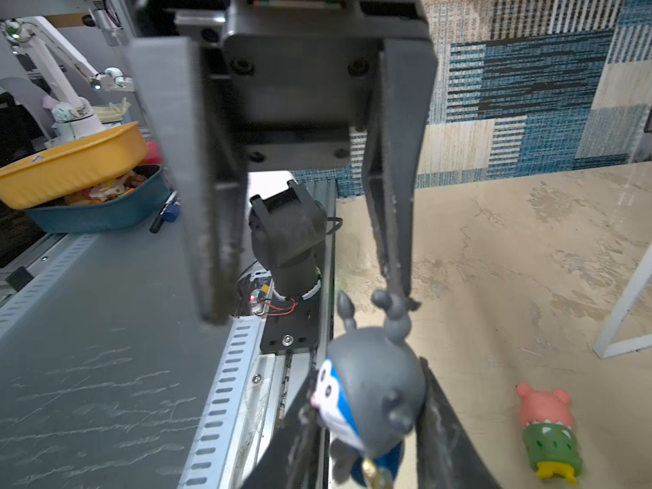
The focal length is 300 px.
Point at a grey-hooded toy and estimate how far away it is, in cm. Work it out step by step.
Position in the image: (369, 393)
Opposite edges: (318, 374), (423, 402)
Span in the image = √((423 − 318)² + (402 − 374)²) = 109 px
Actual span ≈ 2.7 cm
Distance from the camera = focal length × actual span ÷ span in the image = 300 × 2.7 ÷ 109 = 7.4 cm
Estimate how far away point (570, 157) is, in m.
0.716
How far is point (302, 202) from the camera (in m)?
0.356
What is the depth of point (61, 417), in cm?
32.2
